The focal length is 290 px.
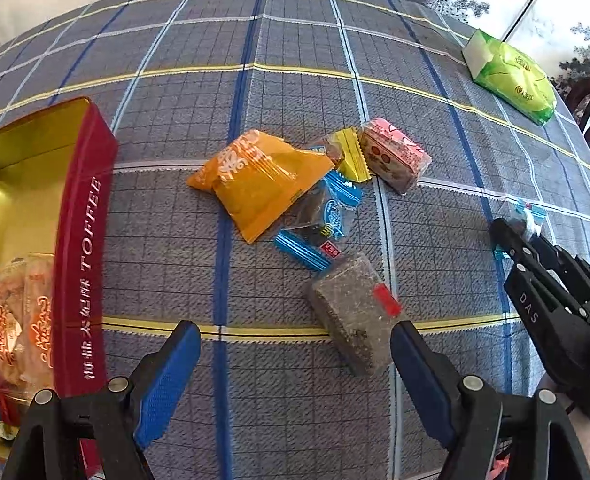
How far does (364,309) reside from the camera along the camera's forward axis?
141 mm

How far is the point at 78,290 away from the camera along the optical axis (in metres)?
0.122

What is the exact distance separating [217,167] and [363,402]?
15.8 centimetres

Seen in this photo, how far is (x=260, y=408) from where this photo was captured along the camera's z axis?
0.462 ft

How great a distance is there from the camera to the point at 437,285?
178 millimetres

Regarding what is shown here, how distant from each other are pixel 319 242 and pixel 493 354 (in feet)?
0.515

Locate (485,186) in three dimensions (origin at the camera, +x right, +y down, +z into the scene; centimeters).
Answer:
(17.0, -4.9, 21.6)

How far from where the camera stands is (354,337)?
0.444ft

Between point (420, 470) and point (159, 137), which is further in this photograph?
point (159, 137)

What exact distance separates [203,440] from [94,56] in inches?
15.16

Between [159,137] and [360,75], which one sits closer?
[159,137]

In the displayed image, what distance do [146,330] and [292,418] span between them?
0.098 m

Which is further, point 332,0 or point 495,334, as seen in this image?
point 332,0

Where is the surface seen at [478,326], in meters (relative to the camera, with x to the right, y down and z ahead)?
(0.133, 0.062, 0.171)

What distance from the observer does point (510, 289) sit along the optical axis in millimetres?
139

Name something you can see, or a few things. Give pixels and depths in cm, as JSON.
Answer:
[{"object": "orange bag", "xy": [259, 180], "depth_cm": 15.4}, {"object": "red label", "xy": [387, 300], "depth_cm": 14.4}, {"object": "pink packet", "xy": [395, 156], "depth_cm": 17.1}, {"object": "yellow candy", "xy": [353, 154], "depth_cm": 18.4}, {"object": "blue-ended packet", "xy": [322, 224], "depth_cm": 15.9}]

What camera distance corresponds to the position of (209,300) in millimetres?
157

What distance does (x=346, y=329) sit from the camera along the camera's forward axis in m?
0.136
